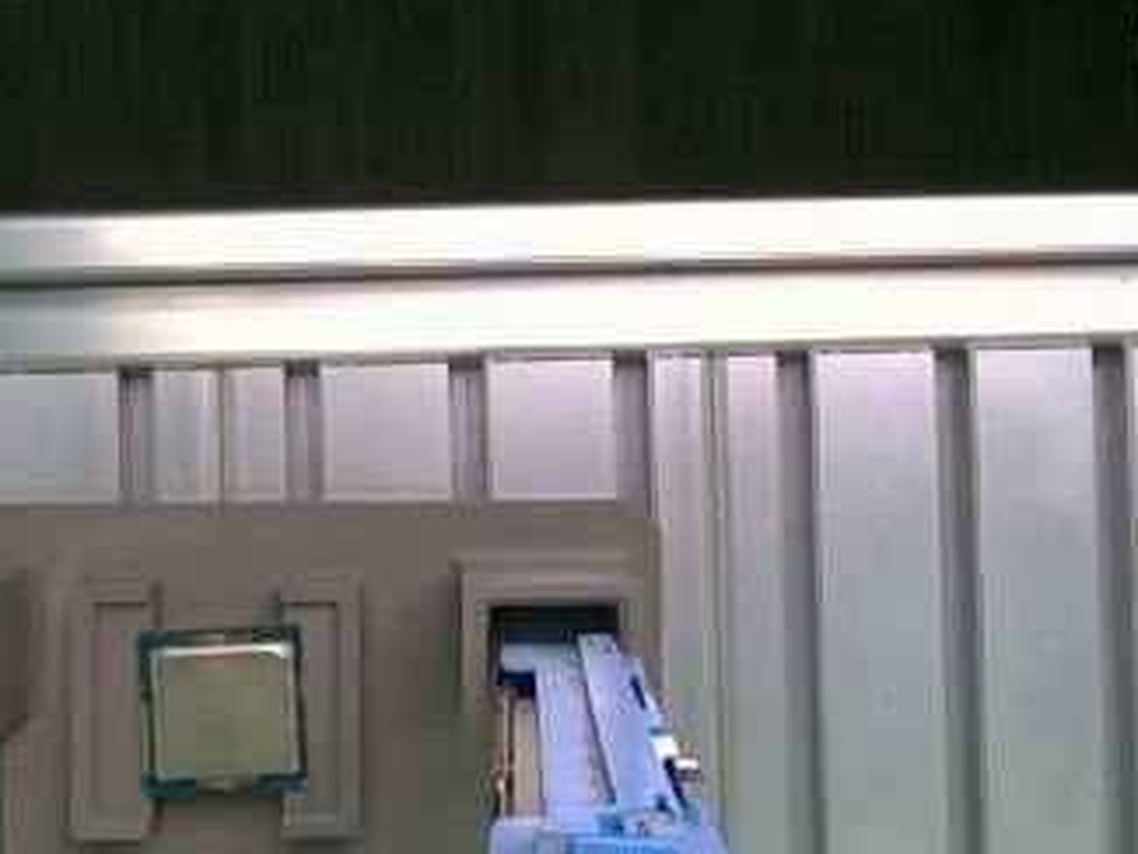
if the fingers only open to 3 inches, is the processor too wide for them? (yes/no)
no
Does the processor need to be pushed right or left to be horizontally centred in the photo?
right
